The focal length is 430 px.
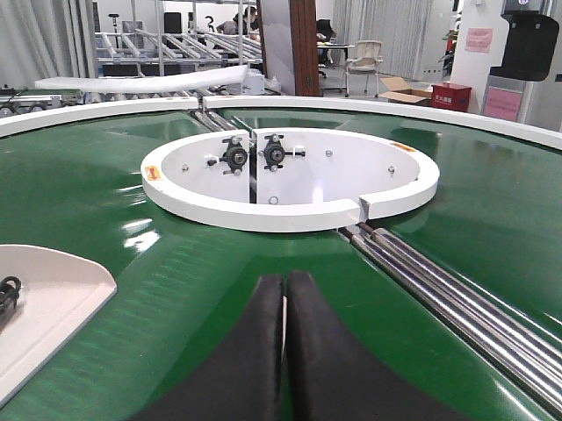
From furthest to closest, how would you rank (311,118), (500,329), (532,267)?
(311,118), (532,267), (500,329)

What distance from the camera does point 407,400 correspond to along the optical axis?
65mm

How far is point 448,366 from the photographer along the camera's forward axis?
1.469 feet

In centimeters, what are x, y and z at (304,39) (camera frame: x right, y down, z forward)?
(10.5, -75.6, 210.5)

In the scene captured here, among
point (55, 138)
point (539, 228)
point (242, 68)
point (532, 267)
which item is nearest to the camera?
point (532, 267)

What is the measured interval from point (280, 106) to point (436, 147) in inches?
27.49

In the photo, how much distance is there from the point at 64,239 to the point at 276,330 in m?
0.68

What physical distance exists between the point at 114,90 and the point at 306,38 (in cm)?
94.5

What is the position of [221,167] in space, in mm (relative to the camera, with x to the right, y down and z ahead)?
(-162, -76, 1156)

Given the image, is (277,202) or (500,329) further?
(277,202)

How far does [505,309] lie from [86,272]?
0.53 metres

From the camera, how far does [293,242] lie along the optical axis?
2.244ft

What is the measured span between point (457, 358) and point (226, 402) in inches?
18.21

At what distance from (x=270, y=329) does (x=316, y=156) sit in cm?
116.1

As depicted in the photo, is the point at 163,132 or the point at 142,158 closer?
the point at 142,158

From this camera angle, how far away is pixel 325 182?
1.24m

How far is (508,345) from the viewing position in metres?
0.48

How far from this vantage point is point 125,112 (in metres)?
1.50

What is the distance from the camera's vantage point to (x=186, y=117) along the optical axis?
150.9cm

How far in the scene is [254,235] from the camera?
2.288 feet

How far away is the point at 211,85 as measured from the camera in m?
2.07

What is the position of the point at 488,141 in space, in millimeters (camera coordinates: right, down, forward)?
(634, -166, 1343)

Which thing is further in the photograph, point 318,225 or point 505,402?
point 318,225
